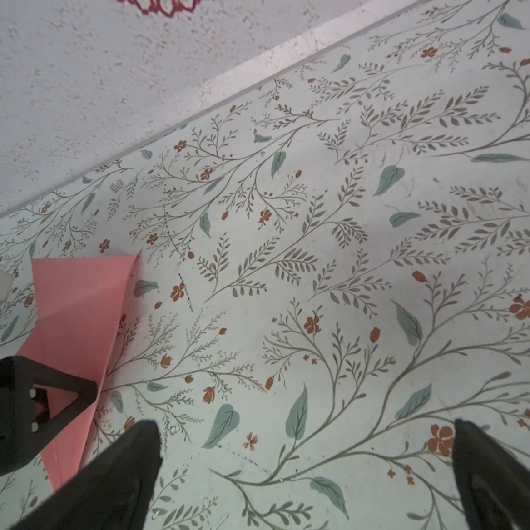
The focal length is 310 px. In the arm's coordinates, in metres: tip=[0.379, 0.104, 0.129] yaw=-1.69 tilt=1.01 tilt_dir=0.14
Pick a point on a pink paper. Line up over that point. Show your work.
Pink paper: at (77, 286)
Going straight down, the gripper lands at: (374, 438)
Gap right in the image ≈ -0.277 m
Gap up in the image ≈ 0.128 m
Image right, in the arm's axes = (cos(yaw), sin(yaw)) = (cos(-1.69), sin(-1.69)) = (-0.119, -0.993)
Image up, in the arm's axes = (-sin(yaw), cos(yaw)) = (0.993, -0.119)
Move = gap right × image right + gap up × image up = -0.277 × (-0.119, -0.993) + 0.128 × (0.993, -0.119) = (0.160, 0.260) m
Goal = tip + move = (0.379, 0.104) + (0.160, 0.260) = (0.539, 0.364) m
Length of the move = √(0.160² + 0.260²) = 0.305 m
Lined up before the move (within 0.02 m)? 0.305 ≥ 0.02, so no
